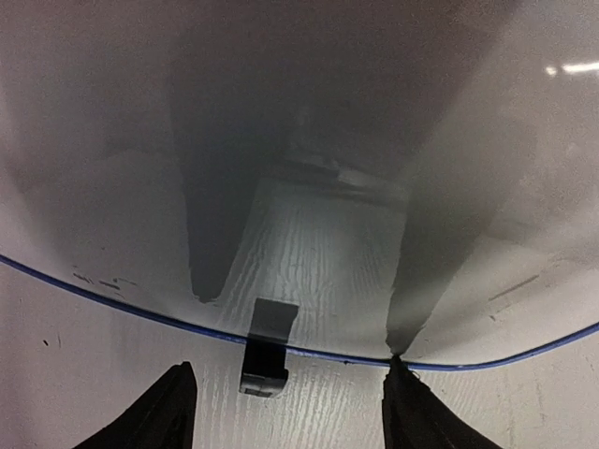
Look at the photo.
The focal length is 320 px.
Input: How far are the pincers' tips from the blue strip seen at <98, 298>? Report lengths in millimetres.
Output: ~84 mm
